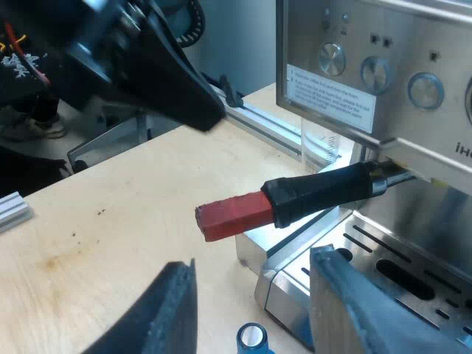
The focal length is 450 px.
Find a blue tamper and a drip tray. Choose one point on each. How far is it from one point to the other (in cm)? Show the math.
Blue tamper: at (251, 339), depth: about 35.7 cm
Drip tray: at (398, 258), depth: about 43.1 cm
Offset in the image plane: about 15.1 cm
Depth offset = 43.1 - 35.7 = 7.4 cm
Total distance = sqrt(offset in the image plane^2 + depth offset^2) = sqrt(15.1^2 + 7.4^2) = 16.8 cm
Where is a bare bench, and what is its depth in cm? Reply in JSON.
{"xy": [110, 237], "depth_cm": 55.6}
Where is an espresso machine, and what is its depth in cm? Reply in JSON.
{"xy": [346, 66], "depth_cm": 26.6}
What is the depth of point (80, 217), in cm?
58.6
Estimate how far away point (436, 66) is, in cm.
22.4
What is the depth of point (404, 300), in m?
0.394
